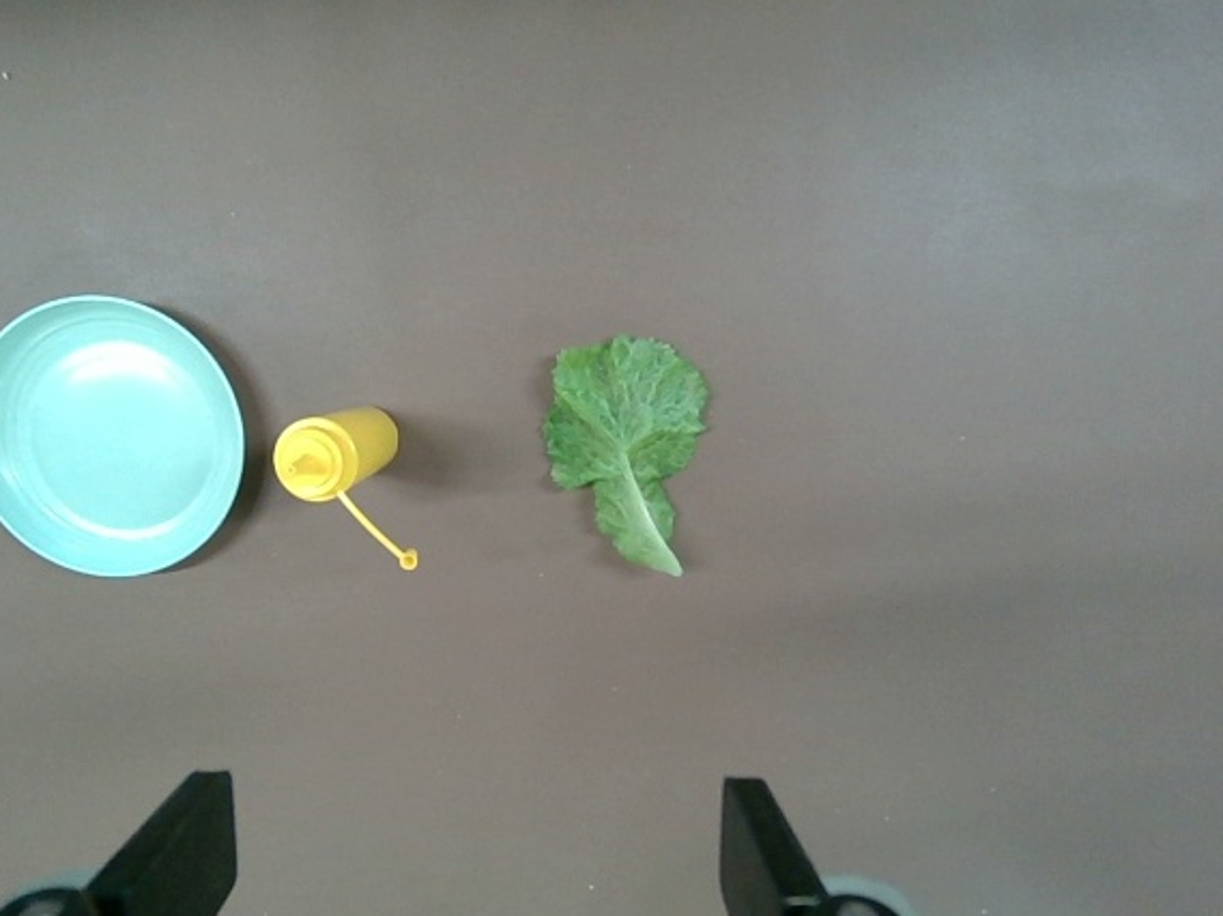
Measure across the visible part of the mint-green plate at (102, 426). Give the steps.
Actual size ≈ 19.8 cm
Edge pixels: (104, 297), (104, 575)
Apparent size = 575 - 297 = 278 px
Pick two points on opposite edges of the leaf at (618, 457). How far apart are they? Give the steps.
Actual size ≈ 14.0 cm
Edge pixels: (606, 533), (638, 338)
Apparent size = sqrt((638 - 606)^2 + (533 - 338)^2) = 198 px
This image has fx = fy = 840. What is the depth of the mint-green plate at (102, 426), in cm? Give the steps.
Depth = focal length * actual size / apparent size = 840 * 19.8 / 278 = 59.8 cm
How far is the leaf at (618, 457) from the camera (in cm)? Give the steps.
Depth = focal length * actual size / apparent size = 840 * 14.0 / 198 = 59.4 cm
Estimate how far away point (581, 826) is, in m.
0.66
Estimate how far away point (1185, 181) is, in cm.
57.0
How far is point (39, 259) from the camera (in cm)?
58.6
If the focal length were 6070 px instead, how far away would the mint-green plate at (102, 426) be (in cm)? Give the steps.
Depth = focal length * actual size / apparent size = 6070 * 19.8 / 278 = 432.3 cm
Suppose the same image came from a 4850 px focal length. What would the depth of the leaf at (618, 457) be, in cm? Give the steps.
Depth = focal length * actual size / apparent size = 4850 * 14.0 / 198 = 342.9 cm
